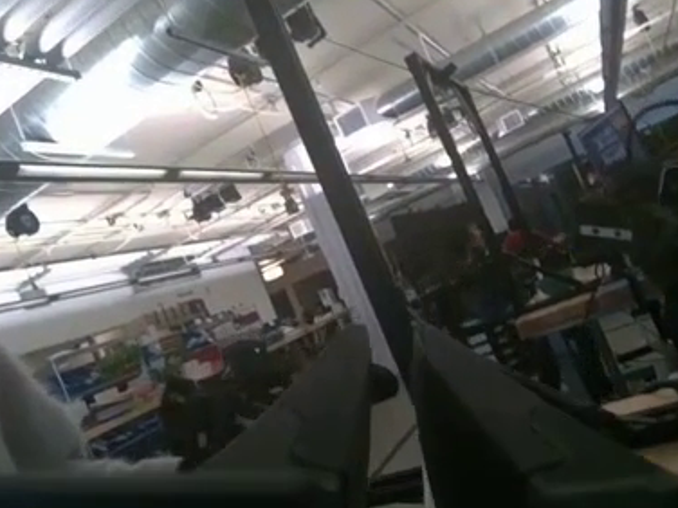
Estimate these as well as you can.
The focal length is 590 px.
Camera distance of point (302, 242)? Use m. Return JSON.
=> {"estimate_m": 5.405}
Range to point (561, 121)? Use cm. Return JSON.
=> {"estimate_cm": 487.8}
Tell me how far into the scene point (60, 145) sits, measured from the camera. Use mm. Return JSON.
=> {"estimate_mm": 3434}
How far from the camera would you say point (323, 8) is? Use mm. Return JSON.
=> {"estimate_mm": 4016}
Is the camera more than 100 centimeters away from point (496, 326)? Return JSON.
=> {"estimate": true}
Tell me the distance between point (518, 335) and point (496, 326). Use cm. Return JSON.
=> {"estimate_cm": 14.6}
